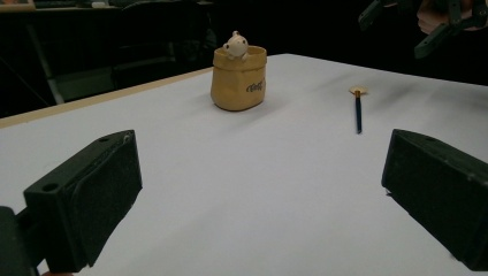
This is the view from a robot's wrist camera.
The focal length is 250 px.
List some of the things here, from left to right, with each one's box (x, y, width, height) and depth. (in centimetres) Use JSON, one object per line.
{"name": "black chair", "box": [109, 1, 107, 88], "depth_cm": 107.6}
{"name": "white plush toy", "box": [223, 31, 26, 30], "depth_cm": 31.0}
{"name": "dark blue stick", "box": [354, 91, 9, 44], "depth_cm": 42.1}

